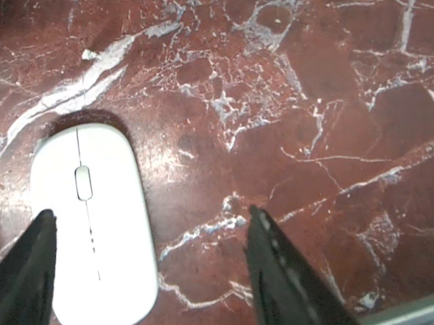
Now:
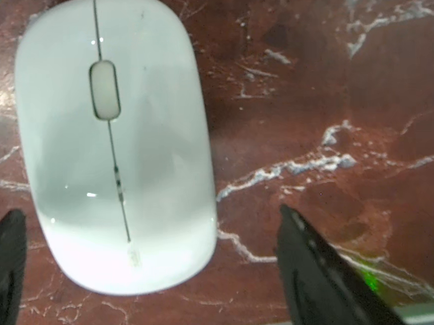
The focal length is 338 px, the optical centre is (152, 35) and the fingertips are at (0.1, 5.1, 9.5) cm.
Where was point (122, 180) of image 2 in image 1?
[94, 238]
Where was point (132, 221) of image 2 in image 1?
[103, 271]
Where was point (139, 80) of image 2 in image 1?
[104, 175]
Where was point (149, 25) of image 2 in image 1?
[108, 141]
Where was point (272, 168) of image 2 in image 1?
[194, 230]
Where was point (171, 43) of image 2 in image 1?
[121, 151]
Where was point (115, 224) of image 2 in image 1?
[92, 273]
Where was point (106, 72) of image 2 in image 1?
[84, 172]
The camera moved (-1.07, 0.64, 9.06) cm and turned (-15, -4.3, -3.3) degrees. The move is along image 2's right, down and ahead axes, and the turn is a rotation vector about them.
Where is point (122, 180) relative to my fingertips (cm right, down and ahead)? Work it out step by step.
Same point in image 1: (94, 238)
Lens distortion: small, but non-square pixels can throw off triangulation
Depth by eye ≈ 10.2 cm
Right of the camera ≈ -0.9 cm
Down from the camera ≈ 4.1 cm
From the fingertips = (right, down, depth) - fingertips = (-0.9, 4.1, 10.2) - (0.1, 5.1, 9.5) = (-1.0, -1.0, 0.7) cm
Between the fingers? maybe
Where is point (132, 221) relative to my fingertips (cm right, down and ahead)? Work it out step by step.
Same point in image 1: (103, 271)
Lens distortion: small, but non-square pixels can throw off triangulation
Depth by eye ≈ 10.5 cm
Right of the camera ≈ -0.6 cm
Down from the camera ≈ 5.4 cm
From the fingertips = (right, down, depth) - fingertips = (-0.6, 5.4, 10.5) - (0.1, 5.1, 9.5) = (-0.7, 0.3, 1.0) cm
Between the fingers? maybe
